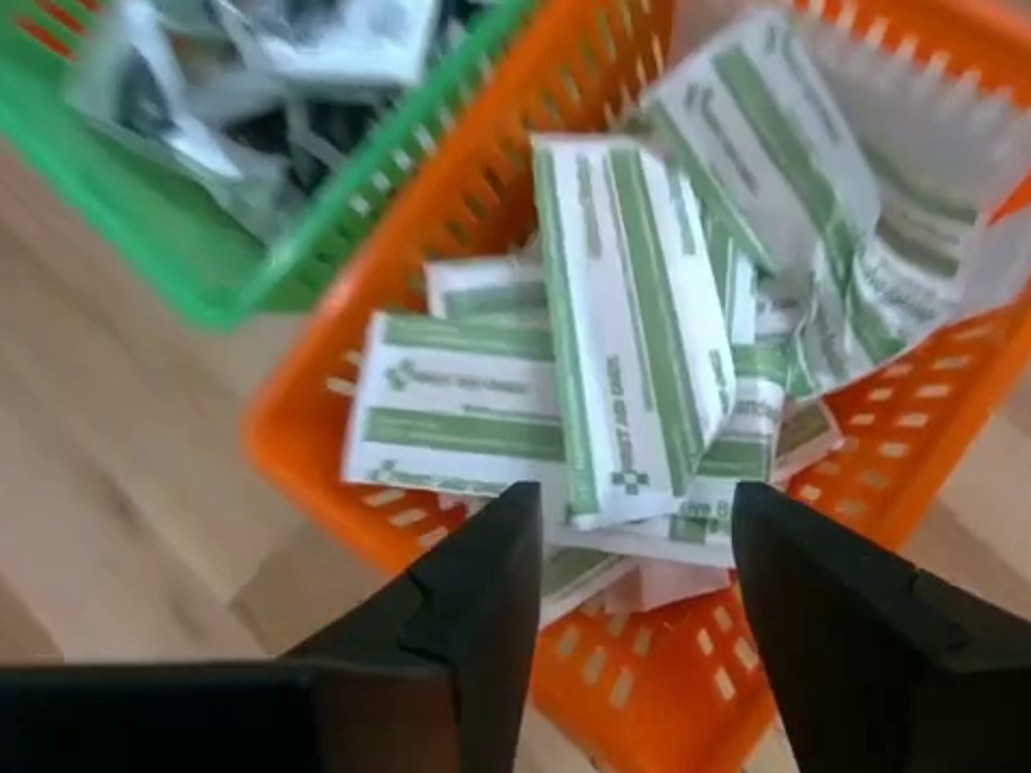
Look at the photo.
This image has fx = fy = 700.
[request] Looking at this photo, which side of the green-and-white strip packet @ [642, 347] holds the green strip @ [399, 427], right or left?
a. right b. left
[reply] b
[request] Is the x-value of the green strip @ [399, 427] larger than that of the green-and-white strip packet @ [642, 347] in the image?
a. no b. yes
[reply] a
